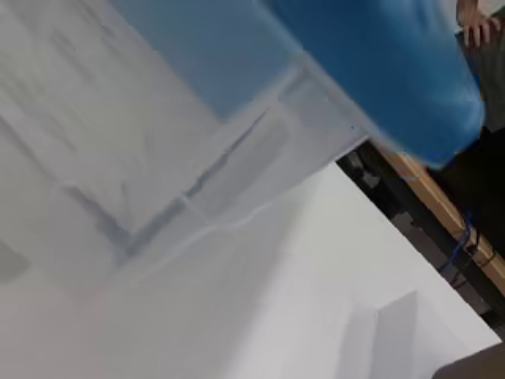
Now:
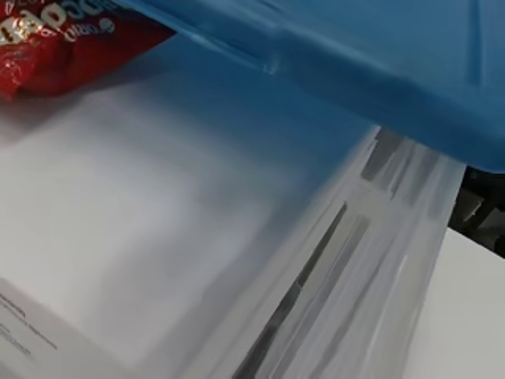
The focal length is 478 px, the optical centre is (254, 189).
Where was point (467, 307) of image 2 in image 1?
[331, 218]
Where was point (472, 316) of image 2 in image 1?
[333, 226]
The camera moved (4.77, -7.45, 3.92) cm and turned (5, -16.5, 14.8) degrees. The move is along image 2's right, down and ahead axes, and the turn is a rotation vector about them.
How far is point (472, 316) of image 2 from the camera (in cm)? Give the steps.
Same point in image 1: (333, 226)
Lens distortion: small
With the camera's turn undone = (333, 226) rotated by (-5, 16.5, -14.8) degrees = (500, 231)
Disparity in y = 231 - 316 = -85 px
Pixels from centre = 231 - 189 = 42 px
Depth = (focal length * move down - pixels from centre * move ahead) / disparity = (478 * (-7.45) - 42 * 3.92) / (-85) = (-3561.1 - 164.64) / (-85) = -3725.74 / (-85) = 43.8 cm
